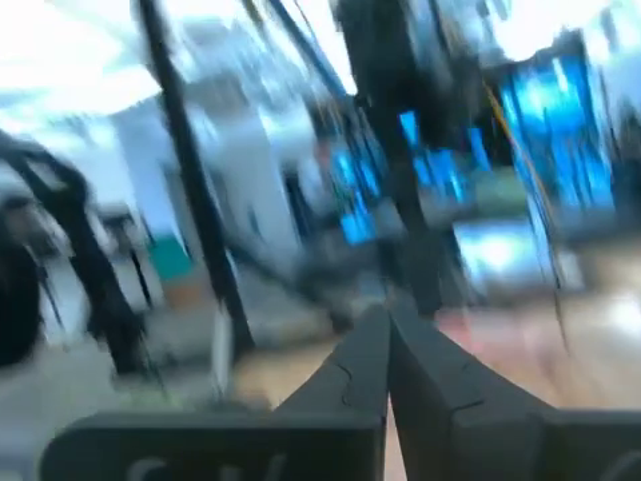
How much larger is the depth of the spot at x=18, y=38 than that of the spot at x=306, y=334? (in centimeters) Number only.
259.0
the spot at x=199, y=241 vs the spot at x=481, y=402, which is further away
spot at x=199, y=241
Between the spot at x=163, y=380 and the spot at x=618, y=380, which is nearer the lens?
spot at x=618, y=380
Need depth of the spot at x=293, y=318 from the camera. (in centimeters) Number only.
87.1
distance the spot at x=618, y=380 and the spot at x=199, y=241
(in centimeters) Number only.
66.3
